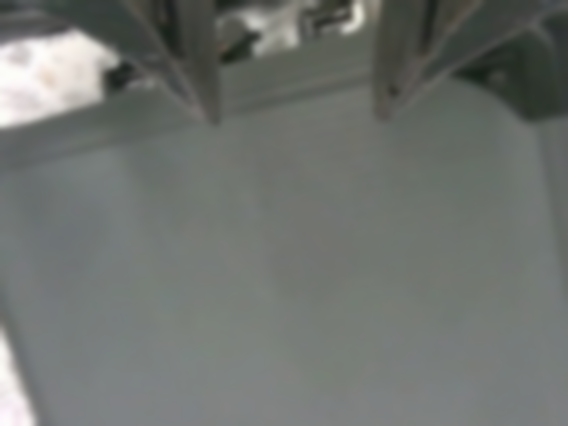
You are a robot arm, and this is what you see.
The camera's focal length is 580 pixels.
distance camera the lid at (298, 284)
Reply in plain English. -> The camera sees the lid at (298, 284) at a depth of 9.9 inches.
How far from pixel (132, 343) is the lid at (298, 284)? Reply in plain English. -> As the crow flies, the lid at (298, 284) to pixel (132, 343) is 3.9 inches.
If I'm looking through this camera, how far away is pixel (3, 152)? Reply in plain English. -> From the lens, pixel (3, 152) is about 11.4 inches away.
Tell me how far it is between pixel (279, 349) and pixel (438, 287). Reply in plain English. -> Taking depth into account, pixel (279, 349) and pixel (438, 287) are 3.1 inches apart.
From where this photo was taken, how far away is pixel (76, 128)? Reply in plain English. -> From the lens, pixel (76, 128) is about 10.6 inches away.
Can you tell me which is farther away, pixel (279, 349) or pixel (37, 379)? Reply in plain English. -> Out of pixel (279, 349) and pixel (37, 379), the one further from the camera is pixel (37, 379).
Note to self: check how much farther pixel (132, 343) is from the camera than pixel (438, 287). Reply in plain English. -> The camera's distance to pixel (132, 343) is greater than its distance to pixel (438, 287) by 2.6 inches.
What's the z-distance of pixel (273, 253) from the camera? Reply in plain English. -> Looking through the camera, pixel (273, 253) is about 9.9 inches away.
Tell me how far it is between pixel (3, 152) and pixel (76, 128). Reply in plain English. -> The 3D distance between pixel (3, 152) and pixel (76, 128) comes to 1.9 inches.
